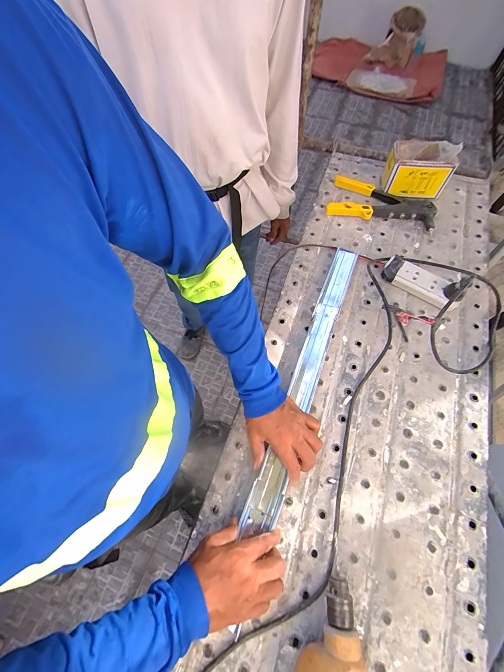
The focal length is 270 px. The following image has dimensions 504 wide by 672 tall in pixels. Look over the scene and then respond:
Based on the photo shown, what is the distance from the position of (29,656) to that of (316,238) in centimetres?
73.9

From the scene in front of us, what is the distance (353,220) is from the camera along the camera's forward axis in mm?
656

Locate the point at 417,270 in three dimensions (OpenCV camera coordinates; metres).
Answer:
(0.348, -0.137, 0.570)

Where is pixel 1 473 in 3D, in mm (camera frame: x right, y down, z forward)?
(-154, 84, 167)

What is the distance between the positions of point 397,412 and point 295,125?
2.196ft

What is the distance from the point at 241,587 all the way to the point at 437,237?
0.764 m

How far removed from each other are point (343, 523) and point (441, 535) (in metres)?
0.143

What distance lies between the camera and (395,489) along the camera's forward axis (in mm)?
426

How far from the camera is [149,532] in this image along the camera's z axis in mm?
1149

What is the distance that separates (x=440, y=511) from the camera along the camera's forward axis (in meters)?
0.413

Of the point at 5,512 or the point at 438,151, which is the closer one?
the point at 5,512

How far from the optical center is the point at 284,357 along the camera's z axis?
1.738 ft

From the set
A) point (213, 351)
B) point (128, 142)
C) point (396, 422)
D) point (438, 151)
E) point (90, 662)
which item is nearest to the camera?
point (128, 142)

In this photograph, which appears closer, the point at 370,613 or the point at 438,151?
the point at 370,613

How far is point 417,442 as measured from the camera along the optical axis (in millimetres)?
454

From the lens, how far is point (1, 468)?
16.6cm

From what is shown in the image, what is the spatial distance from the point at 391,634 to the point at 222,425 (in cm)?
96.5

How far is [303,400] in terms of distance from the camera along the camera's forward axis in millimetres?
483

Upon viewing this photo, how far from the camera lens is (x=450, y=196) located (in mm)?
685

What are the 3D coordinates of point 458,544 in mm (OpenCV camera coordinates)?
(300, 304, 395)

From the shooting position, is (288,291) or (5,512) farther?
(288,291)

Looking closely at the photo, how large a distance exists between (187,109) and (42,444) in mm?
587

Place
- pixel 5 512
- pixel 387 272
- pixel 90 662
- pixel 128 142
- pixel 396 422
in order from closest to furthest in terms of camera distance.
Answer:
pixel 5 512
pixel 128 142
pixel 90 662
pixel 396 422
pixel 387 272
